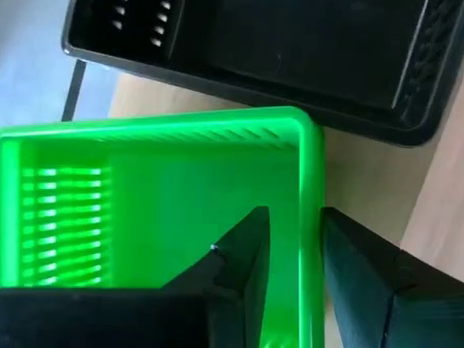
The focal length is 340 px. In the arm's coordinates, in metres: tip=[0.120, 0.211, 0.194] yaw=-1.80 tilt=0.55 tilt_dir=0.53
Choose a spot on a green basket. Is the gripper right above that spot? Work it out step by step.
Green basket: pixel (144, 214)
Spot straight below the gripper: (301, 223)
Error right in the image ≈ -0.118 m
Error up in the image ≈ -0.007 m (as if seen from straight overhead; perspective puts the point's pixel above the landing spot)
Image right, in the arm's axes = (cos(yaw), sin(yaw)) = (cos(-1.80), sin(-1.80)) = (-0.227, -0.974)
Image up, in the arm's axes = (-sin(yaw), cos(yaw)) = (0.974, -0.227)
Move = error right × image right + error up × image up = -0.118 × (-0.227, -0.974) + (-0.007) × (0.974, -0.227) = (0.020, 0.117) m
Target = tip + move = (0.120, 0.211) + (0.020, 0.117) = (0.140, 0.328) m
Length of the move = √(0.020² + 0.117²) = 0.119 m
Lined up (within 0.02 m)? 0.119 ≥ 0.02, so no
